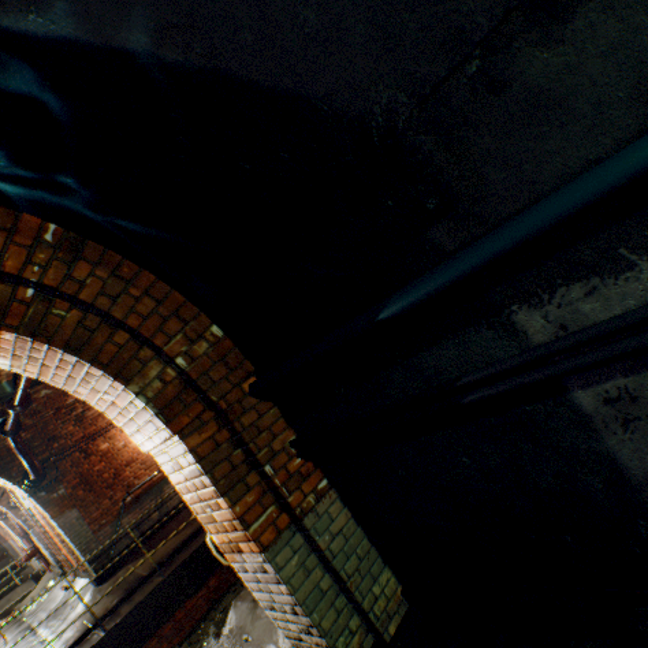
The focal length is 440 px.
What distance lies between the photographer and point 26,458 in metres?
9.38

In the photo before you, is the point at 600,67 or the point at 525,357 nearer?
the point at 600,67

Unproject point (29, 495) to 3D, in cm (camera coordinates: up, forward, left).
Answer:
(-385, 1031, 648)

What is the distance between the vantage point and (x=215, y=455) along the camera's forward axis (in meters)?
3.06

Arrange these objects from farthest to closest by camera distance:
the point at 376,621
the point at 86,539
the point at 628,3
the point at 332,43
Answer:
the point at 86,539
the point at 376,621
the point at 332,43
the point at 628,3

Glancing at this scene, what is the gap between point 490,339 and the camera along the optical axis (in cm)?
199

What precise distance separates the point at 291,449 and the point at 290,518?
1.62 feet

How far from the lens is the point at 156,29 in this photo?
5.89 ft

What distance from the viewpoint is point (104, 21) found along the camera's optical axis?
1802 mm

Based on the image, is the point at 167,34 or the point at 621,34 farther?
the point at 167,34

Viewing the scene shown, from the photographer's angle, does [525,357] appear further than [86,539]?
No

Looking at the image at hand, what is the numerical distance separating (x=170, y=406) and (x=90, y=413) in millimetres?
10311

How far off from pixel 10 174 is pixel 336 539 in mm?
3010

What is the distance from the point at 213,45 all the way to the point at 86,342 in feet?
6.30

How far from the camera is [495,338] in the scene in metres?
1.97

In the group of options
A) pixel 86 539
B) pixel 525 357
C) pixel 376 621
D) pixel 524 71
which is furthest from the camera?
pixel 86 539

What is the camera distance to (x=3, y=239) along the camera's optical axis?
8.88ft

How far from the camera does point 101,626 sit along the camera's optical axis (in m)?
8.51

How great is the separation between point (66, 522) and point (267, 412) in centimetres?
992

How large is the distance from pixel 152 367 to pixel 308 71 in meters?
2.09

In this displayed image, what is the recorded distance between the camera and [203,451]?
9.93 feet

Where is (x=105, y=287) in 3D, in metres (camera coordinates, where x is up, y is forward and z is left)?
(0.22, 2.92, 1.36)

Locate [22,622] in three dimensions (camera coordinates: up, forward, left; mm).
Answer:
(-9370, 14376, 9311)
